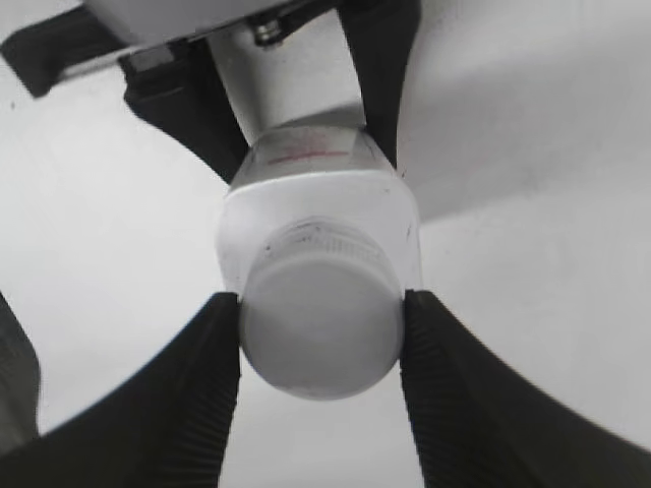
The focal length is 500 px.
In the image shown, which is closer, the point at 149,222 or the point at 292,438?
the point at 149,222

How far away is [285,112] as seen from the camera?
8.46 inches

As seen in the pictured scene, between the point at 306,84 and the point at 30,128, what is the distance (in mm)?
128

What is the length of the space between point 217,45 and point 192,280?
11.7cm

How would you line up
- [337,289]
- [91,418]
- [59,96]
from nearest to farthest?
[91,418] < [337,289] < [59,96]

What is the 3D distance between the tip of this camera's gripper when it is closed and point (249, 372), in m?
0.172

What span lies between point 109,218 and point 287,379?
0.164 metres

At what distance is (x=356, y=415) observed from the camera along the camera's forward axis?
0.292 metres

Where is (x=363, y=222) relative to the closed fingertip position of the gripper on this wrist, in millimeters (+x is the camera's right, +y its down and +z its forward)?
(11, -26, 11)

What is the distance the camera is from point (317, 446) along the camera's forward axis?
29.9cm

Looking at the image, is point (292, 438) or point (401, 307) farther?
point (292, 438)

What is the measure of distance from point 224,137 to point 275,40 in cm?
4.2

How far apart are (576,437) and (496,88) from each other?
0.640 feet

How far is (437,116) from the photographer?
0.233 meters

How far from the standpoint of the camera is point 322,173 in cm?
13.2

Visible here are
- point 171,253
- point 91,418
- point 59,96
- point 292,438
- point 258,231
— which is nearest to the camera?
point 91,418

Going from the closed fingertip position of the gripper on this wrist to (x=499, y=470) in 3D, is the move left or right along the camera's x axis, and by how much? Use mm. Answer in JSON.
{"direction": "right", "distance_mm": 22}

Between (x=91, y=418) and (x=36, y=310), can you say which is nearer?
(x=91, y=418)

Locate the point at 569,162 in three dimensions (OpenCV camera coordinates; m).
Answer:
(0.118, -0.031, 0.245)

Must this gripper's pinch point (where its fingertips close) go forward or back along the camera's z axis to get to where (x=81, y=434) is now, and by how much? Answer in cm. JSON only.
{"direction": "back", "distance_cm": 5.4}

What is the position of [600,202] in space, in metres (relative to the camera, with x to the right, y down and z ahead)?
(0.138, -0.012, 0.254)

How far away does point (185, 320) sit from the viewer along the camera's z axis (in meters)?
0.266

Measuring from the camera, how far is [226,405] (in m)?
0.104

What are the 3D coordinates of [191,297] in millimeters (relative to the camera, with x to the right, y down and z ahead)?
(-71, 37, 261)

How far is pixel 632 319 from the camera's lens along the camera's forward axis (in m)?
0.278

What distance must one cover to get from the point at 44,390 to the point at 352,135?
0.228 m

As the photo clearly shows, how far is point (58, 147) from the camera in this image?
231 mm
